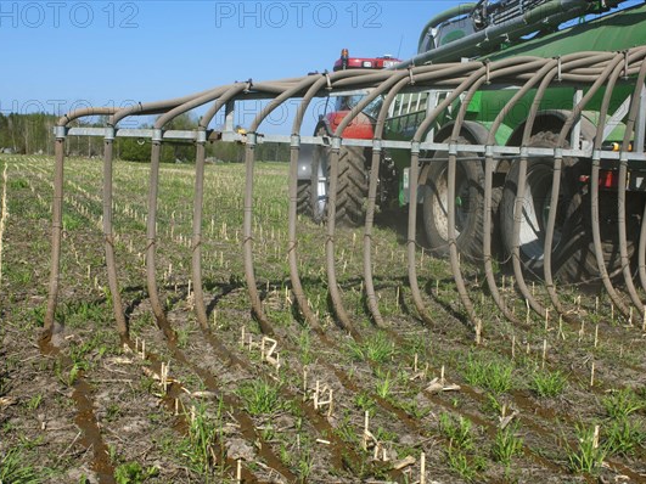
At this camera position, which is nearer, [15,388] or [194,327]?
[15,388]

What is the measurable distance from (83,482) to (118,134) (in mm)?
2509

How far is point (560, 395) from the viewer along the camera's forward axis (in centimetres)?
329

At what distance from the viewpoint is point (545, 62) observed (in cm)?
481

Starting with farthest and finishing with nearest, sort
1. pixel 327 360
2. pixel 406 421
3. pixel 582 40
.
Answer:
pixel 582 40 > pixel 327 360 > pixel 406 421

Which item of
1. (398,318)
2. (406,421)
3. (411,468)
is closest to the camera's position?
(411,468)

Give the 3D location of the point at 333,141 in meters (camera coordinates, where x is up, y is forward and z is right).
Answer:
(0.62, 4.53, 0.07)

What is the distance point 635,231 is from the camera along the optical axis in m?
5.29

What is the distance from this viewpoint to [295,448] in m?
2.65

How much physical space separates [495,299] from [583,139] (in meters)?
1.42

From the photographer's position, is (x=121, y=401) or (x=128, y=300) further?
(x=128, y=300)

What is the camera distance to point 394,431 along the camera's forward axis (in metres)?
2.84

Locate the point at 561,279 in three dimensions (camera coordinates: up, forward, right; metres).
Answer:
(-0.28, 5.59, 1.83)

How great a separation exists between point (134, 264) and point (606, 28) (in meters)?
4.22

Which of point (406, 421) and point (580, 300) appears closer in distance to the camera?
point (406, 421)

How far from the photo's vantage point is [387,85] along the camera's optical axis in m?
4.58

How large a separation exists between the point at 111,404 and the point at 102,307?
1.64 meters

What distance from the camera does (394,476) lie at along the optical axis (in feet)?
8.08

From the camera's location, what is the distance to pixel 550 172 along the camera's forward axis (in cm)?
575

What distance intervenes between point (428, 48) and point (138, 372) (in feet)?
22.1

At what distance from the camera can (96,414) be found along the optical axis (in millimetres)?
2895

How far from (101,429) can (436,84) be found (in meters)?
3.05

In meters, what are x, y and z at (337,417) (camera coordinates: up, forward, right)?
(-0.71, 2.94, 0.06)
